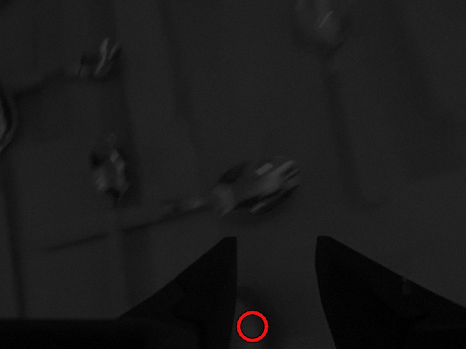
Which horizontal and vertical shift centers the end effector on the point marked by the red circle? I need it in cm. 0.6 centimetres left; 9.8 centimetres down
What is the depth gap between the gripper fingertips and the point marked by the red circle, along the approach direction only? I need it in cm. about 7.1 centimetres
